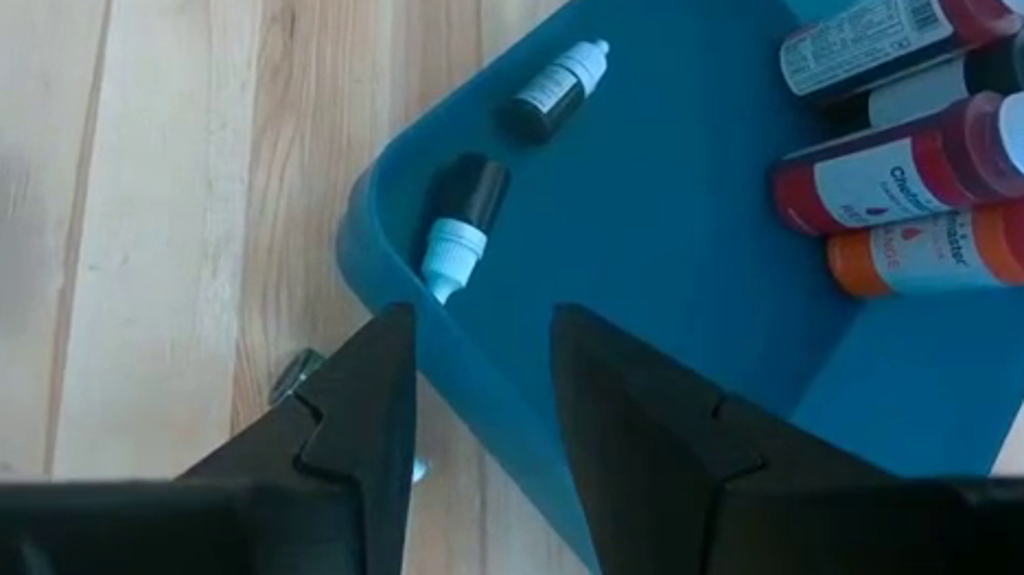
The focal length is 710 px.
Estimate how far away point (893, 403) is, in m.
0.24
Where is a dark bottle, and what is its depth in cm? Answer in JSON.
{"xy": [548, 101], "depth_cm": 23.1}
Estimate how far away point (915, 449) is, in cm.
22.5
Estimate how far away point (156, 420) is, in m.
0.19
